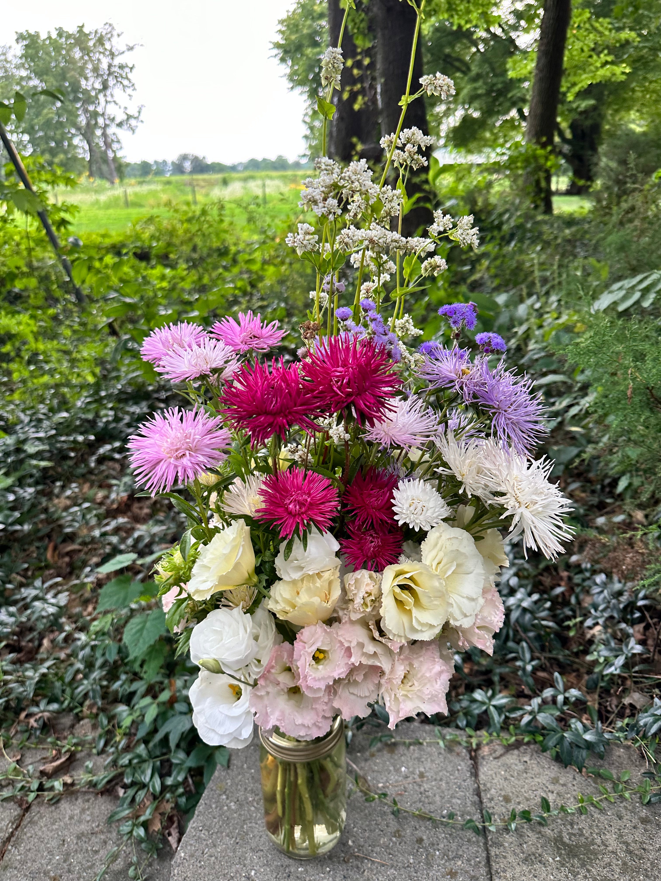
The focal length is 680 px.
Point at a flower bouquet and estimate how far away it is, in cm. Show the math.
Pixel: (339, 493)
Edge pixels: (290, 851), (426, 80)
Size in pixels = sqrt((426 - 290)^2 + (851 - 80)^2) = 783 px
True size ≈ 64.5 cm
Depth = focal length * true size / size in pixels = 680 * 64.5 / 783 = 56.0 cm
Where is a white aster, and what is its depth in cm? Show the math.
Pixel: (529, 499)
Edge pixels: (491, 441), (561, 552)
Size in pixels = sqrt((561 - 491)^2 + (552 - 441)^2) = 131 px
True size ≈ 10.3 cm
Depth = focal length * true size / size in pixels = 680 * 10.3 / 131 = 53.5 cm
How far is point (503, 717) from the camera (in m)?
0.990
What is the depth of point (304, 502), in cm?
50.3
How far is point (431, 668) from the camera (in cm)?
54.5
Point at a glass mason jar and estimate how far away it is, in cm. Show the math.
Pixel: (303, 790)
Edge pixels: (303, 741), (305, 857)
Size in pixels = sqrt((305 - 303)^2 + (857 - 741)^2) = 116 px
True size ≈ 12.6 cm
Depth = focal length * true size / size in pixels = 680 * 12.6 / 116 = 73.9 cm
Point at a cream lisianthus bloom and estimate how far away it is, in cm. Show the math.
Pixel: (456, 571)
Edge pixels: (442, 523), (472, 625)
Size in pixels = sqrt((472 - 442)^2 + (625 - 523)^2) = 106 px
True size ≈ 8.3 cm
Depth = focal length * true size / size in pixels = 680 * 8.3 / 106 = 53.2 cm
